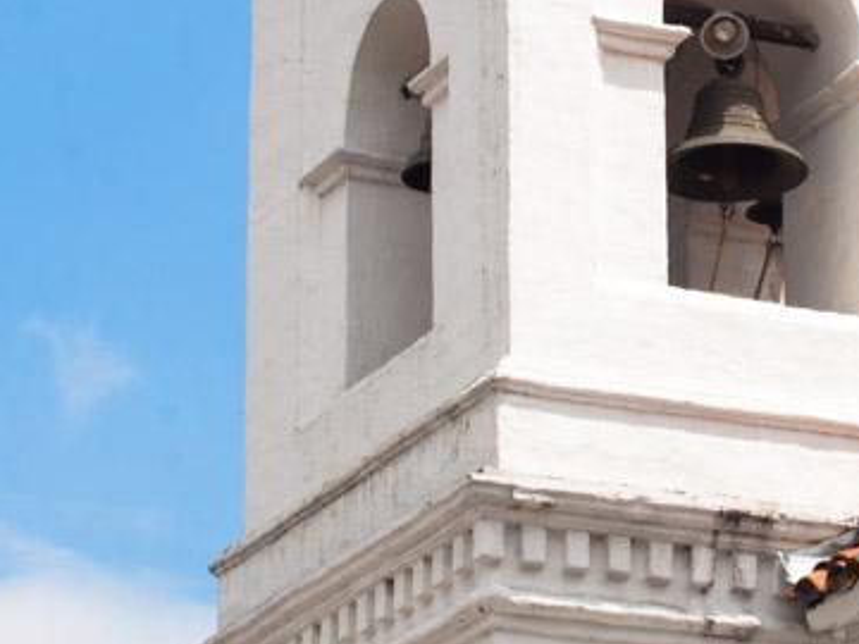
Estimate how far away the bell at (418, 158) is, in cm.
1293.8
